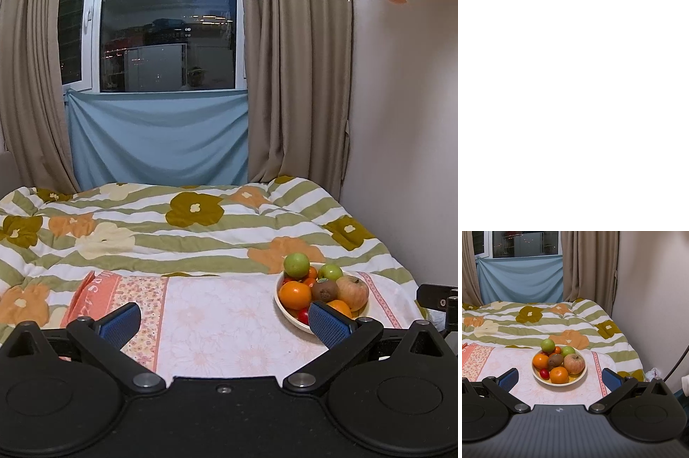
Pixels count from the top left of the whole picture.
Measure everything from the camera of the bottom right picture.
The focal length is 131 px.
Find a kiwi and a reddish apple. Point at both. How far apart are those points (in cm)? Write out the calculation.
Kiwi: pixel (556, 360), depth ~ 40.8 cm
Reddish apple: pixel (574, 363), depth ~ 40.2 cm
Difference in the image plane ~ 5.8 cm
Depth difference = 40.8 - 40.2 = 0.6 cm
Total distance = sqrt(difference in the image plane**2 + depth difference**2) = sqrt(5.8**2 + 0.6**2) = 5.8 cm
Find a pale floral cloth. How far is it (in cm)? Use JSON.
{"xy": [525, 388], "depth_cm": 39.2}
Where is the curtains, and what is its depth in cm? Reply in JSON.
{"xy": [585, 266], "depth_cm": 117.5}
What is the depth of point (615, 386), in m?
0.10
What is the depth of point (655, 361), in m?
0.77
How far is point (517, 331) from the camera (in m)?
0.97
